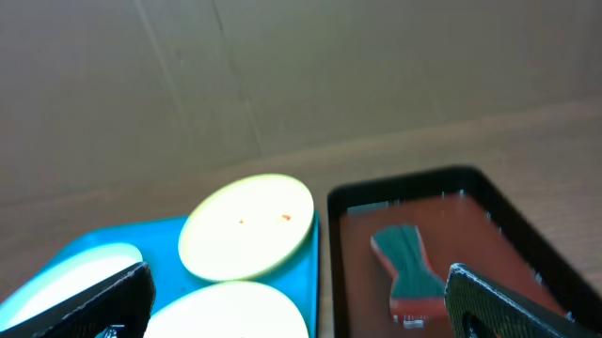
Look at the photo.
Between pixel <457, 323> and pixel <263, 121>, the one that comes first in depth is pixel <457, 323>.
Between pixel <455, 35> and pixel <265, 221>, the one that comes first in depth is pixel <265, 221>.
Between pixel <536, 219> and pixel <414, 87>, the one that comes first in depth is pixel <536, 219>.
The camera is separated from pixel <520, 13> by 0.505 meters.
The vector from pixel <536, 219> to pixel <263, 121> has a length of 0.470 meters.
